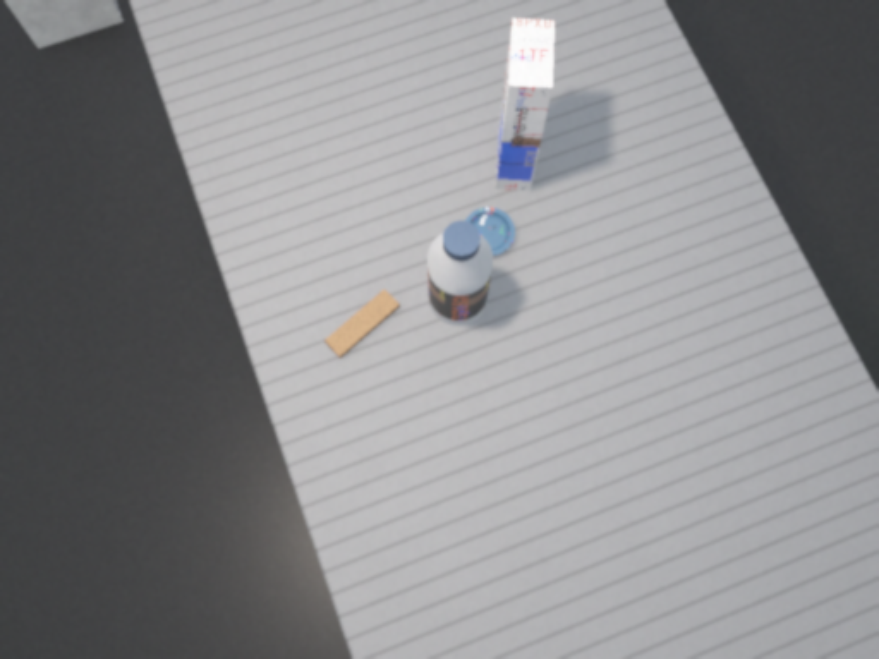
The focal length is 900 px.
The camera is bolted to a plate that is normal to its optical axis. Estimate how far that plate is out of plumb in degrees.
73°.

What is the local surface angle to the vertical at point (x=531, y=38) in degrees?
90°.

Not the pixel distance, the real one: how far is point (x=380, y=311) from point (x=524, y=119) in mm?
220 millimetres.

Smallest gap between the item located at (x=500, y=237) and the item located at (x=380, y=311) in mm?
87 millimetres.

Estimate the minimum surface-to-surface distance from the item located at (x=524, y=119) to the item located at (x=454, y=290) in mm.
92 millimetres.

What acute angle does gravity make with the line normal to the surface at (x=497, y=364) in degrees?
0°.

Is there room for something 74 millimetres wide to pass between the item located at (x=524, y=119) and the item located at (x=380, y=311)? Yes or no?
Yes.

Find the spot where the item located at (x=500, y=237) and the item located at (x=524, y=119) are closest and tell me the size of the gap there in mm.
24 millimetres.

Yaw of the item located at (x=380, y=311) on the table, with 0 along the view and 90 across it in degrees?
47°.

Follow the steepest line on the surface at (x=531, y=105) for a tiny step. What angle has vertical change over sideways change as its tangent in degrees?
90°.

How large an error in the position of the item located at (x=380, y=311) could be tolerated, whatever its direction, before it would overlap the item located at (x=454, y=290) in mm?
28 millimetres.

